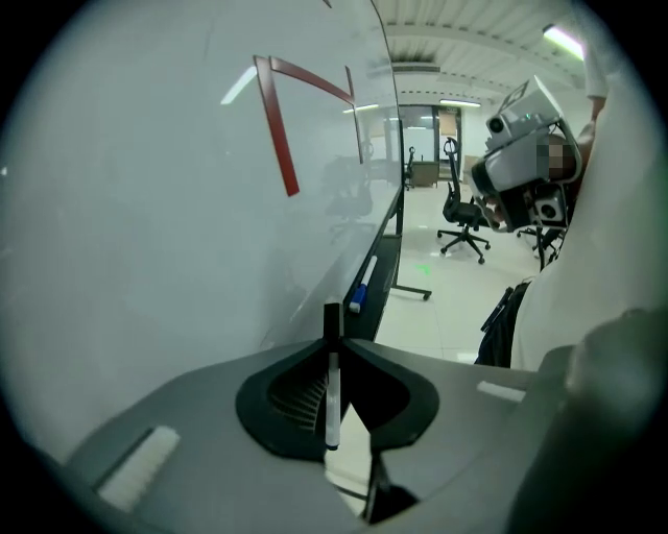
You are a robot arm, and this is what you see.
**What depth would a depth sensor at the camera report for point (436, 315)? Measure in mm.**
1047 mm.

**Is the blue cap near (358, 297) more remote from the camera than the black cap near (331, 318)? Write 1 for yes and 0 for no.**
1

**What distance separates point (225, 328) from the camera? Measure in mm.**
59 mm.

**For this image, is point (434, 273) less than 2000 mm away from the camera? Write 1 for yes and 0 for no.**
1

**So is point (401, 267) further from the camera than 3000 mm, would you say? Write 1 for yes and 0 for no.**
0

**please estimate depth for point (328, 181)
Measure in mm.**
118 mm.

